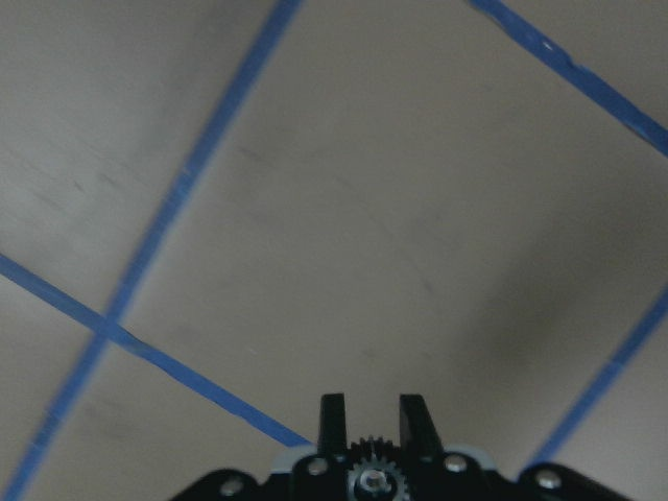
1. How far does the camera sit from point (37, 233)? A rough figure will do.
~0.25 metres
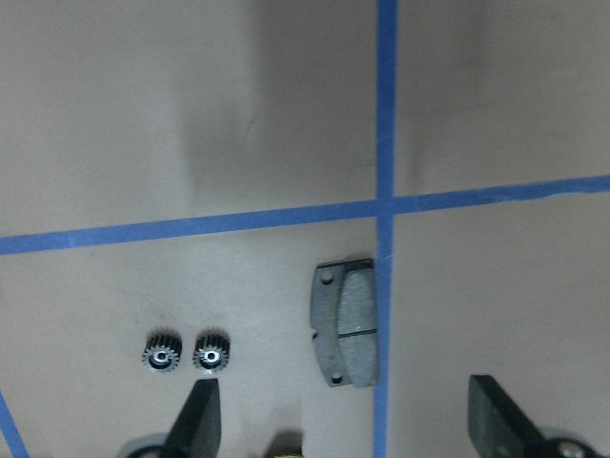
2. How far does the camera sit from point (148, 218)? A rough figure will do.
~0.24 metres
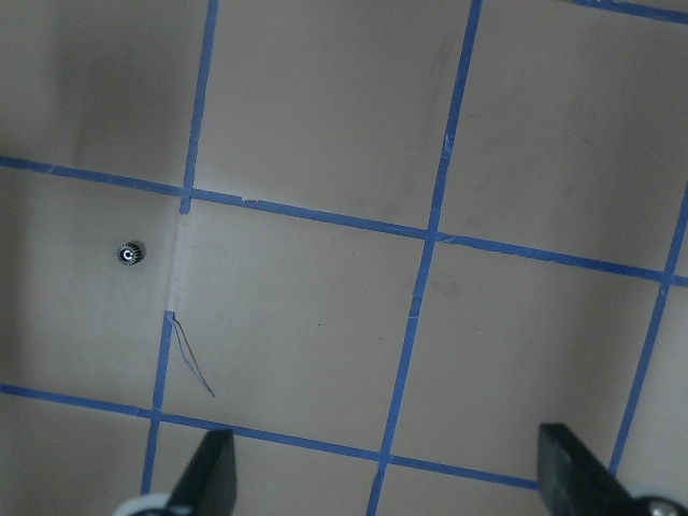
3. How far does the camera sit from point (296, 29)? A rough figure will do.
~0.47 metres
